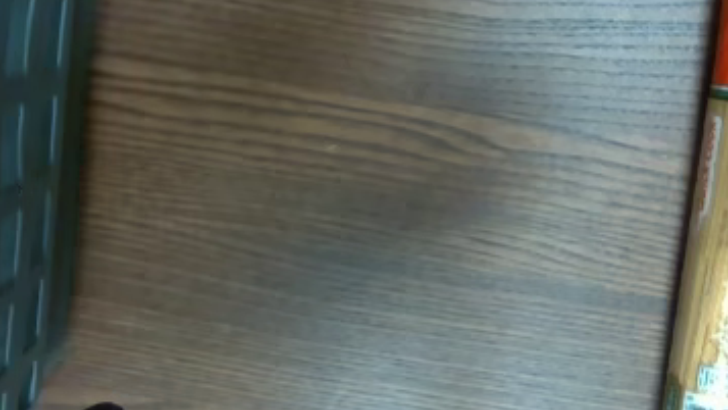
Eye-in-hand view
point (351,288) observed depth: 31.4 centimeters
point (708,313) camera depth: 26.5 centimeters
range to point (111,94): 30.6 centimeters
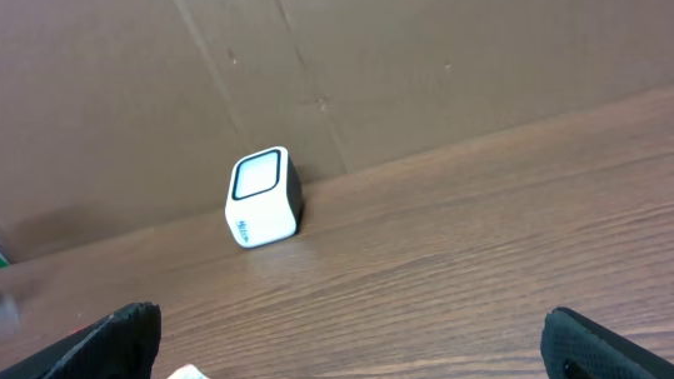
point (76,183) observed depth: 78.6 centimeters
point (75,342) camera depth: 7.4 centimeters
range to point (369,263): 42.9 centimeters
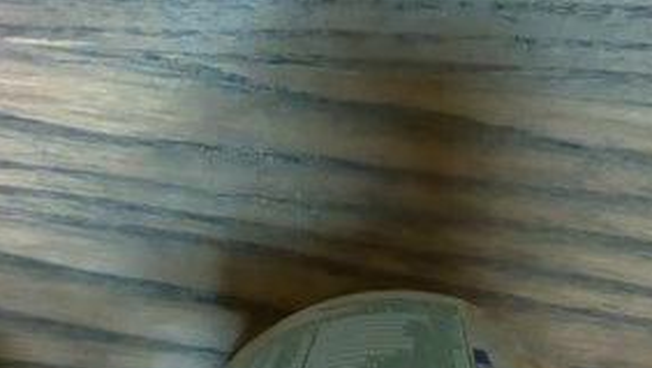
point (15,8) observed depth: 11.9 centimeters
point (398,341) camera depth: 9.8 centimeters
range to point (223,313): 12.4 centimeters
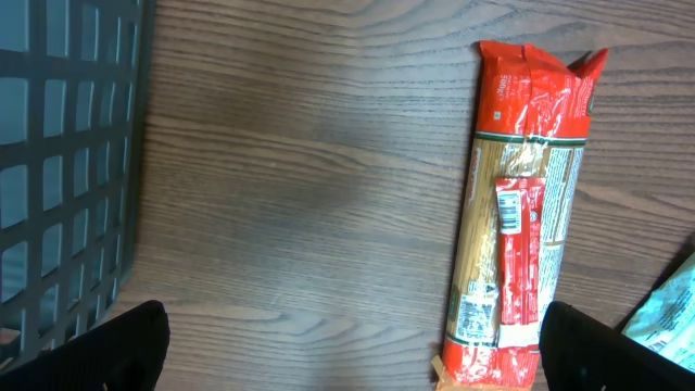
point (619,197) observed depth: 30.0 centimeters
point (178,257) camera depth: 31.4 centimeters
range to point (507,98): 24.9 centimeters
